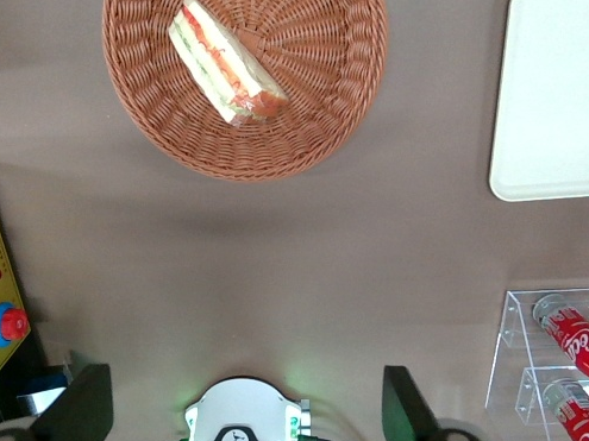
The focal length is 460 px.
Q1. From the camera, how far is the spot at x=527, y=202? A rough figure will do.
A1. 613 millimetres

Q2. Is the spot at x=185, y=293 nearer to the point the photo was taken from than the spot at x=477, y=426? Write 1 for yes and 0 for no.
A2. 1

Q3. how much further back is the spot at x=164, y=220 compared to the spot at x=382, y=41
A rough figure will do.
A3. 139 millimetres

Q4. What is the depth value of the spot at x=362, y=321? A rough figure will do.
A4. 687 millimetres

Q5. What depth does the camera see the spot at x=575, y=370 at? A rough figure will do.
A5. 680 millimetres

Q6. Between the spot at x=185, y=293 and the spot at x=527, y=202, how far is it? A rough figure will do.
A6. 485 millimetres

